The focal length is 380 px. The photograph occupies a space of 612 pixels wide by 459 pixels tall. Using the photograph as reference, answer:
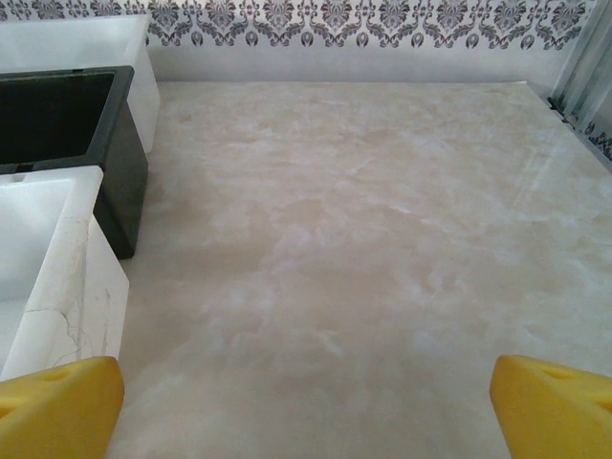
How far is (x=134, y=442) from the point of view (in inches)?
6.47

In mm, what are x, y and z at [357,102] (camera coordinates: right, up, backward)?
(53, 135, -388)

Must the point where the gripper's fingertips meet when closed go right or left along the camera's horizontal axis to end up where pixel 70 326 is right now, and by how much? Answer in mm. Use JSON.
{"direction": "left", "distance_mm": 85}

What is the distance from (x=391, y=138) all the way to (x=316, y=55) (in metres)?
0.148

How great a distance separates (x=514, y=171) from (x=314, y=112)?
0.190 meters

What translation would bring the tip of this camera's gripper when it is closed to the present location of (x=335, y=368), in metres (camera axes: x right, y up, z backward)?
(0.014, -0.033, -0.095)

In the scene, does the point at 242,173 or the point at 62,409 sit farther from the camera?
the point at 242,173

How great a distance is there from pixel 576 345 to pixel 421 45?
1.105 ft

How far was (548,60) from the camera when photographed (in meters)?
0.415

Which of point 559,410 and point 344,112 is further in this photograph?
point 344,112

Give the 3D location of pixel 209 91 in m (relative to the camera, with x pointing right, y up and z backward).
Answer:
(-0.104, 0.154, -0.406)

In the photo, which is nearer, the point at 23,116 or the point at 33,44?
the point at 23,116

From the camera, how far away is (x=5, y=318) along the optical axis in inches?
8.19

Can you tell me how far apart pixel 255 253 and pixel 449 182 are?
0.538ft

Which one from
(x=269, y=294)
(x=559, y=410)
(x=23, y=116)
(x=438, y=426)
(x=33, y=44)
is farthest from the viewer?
(x=33, y=44)

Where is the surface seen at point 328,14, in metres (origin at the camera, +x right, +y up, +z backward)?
(0.023, 0.226, -0.386)

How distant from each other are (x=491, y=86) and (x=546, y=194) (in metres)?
0.191

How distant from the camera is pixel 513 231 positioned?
25.7cm

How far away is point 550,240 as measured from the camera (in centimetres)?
25.1

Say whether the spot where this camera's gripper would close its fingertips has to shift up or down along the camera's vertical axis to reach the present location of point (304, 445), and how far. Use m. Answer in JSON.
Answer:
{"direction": "down", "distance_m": 0.058}

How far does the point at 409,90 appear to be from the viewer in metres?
0.410

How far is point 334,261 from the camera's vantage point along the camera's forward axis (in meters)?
0.238

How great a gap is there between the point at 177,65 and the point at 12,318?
0.320m

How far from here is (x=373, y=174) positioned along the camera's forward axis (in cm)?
30.2

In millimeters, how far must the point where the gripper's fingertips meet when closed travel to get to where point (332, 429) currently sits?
93

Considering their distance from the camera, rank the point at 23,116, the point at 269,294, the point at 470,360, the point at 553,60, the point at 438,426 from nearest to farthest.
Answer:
1. the point at 438,426
2. the point at 470,360
3. the point at 269,294
4. the point at 23,116
5. the point at 553,60

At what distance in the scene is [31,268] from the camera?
0.663 ft
